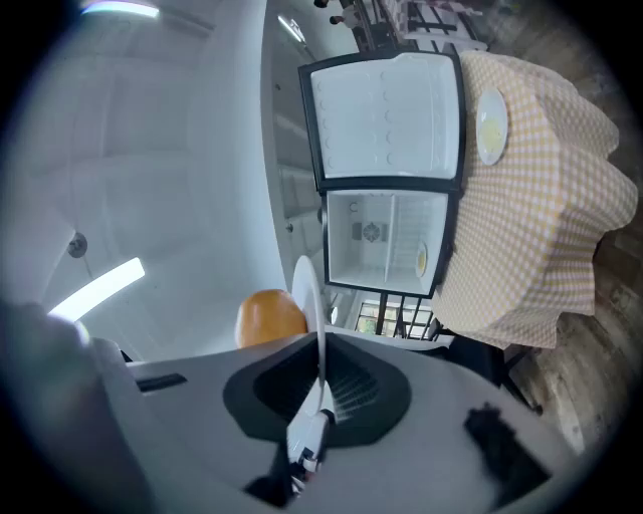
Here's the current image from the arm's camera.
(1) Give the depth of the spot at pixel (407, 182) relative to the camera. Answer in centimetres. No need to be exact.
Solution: 38 cm
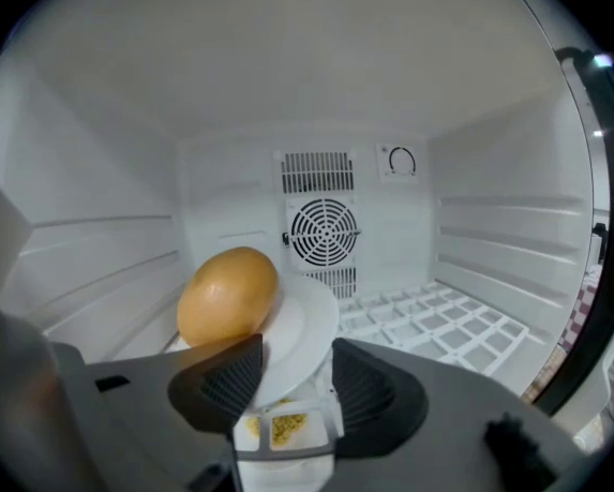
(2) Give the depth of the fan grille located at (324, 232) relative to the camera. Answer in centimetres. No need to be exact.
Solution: 19 cm
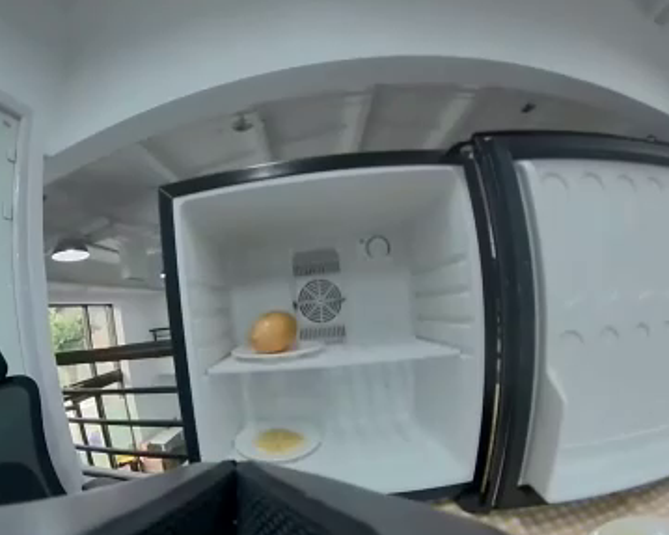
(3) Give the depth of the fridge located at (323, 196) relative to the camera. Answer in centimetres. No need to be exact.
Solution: 40 cm
